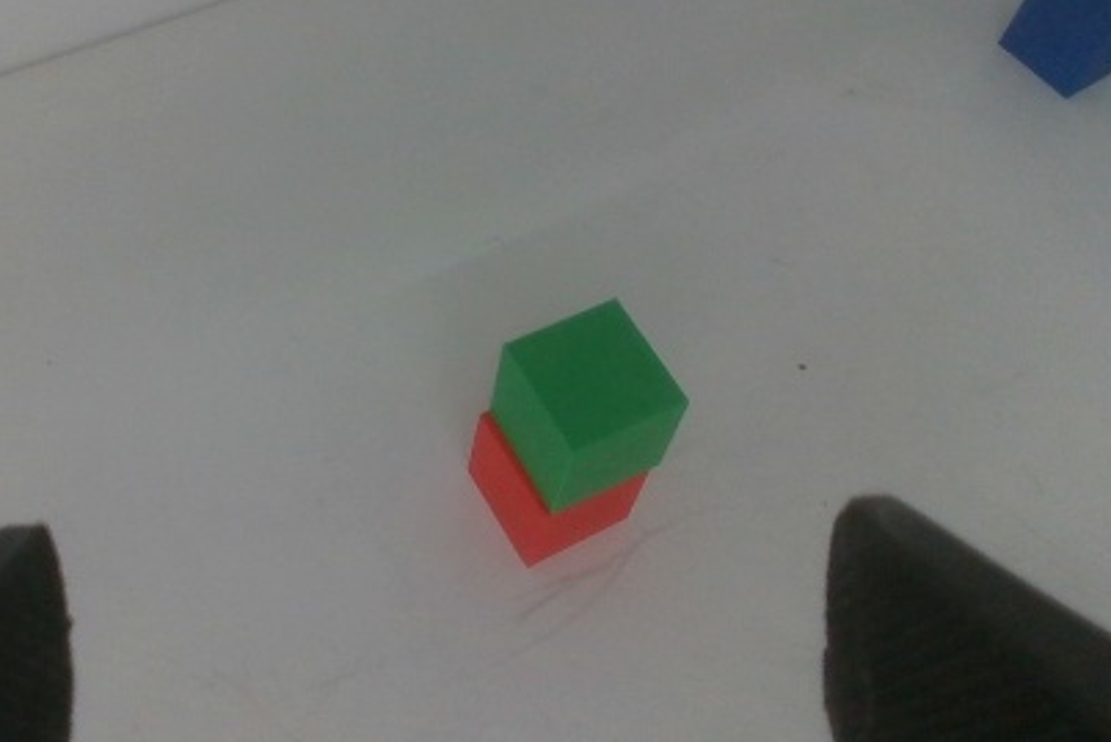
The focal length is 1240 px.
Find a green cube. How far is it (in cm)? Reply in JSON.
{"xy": [591, 401], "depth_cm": 43.7}
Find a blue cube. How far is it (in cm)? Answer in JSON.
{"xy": [1087, 15], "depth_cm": 64.6}
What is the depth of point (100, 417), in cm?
55.5
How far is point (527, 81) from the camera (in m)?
0.68
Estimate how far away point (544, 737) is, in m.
0.48
